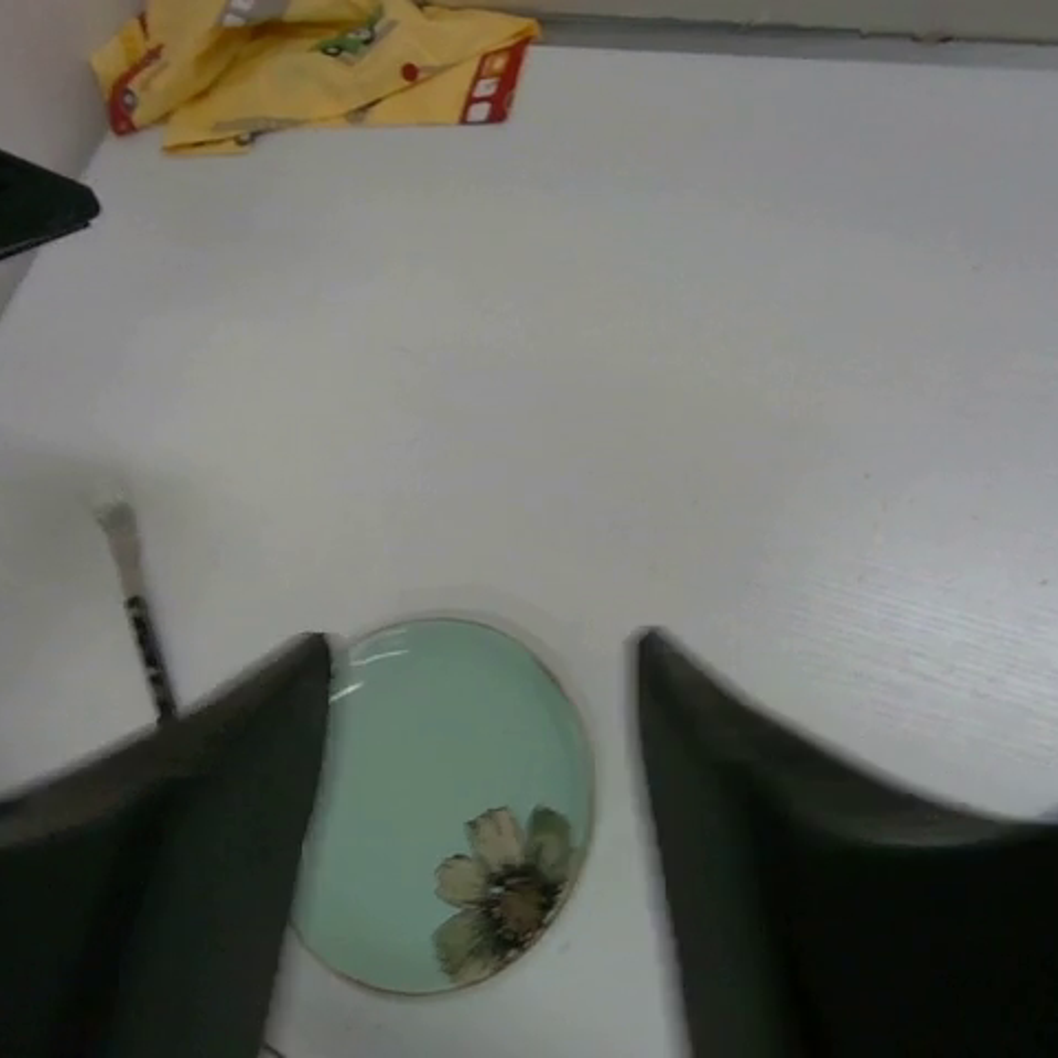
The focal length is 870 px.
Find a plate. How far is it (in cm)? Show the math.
Position in the image: (452, 794)
Opposite edges: (423, 994), (481, 622)
Apparent span = √((481 - 423)² + (994 - 622)²) = 376 px
Real span ≈ 20.0 cm
Distance = focal length × real span / apparent span = 870 × 20.0 / 376 = 46.3 cm
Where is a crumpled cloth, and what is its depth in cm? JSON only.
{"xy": [309, 67], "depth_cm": 71.6}
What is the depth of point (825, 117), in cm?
56.9
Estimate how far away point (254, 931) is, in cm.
10.4
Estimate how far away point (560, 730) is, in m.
0.47
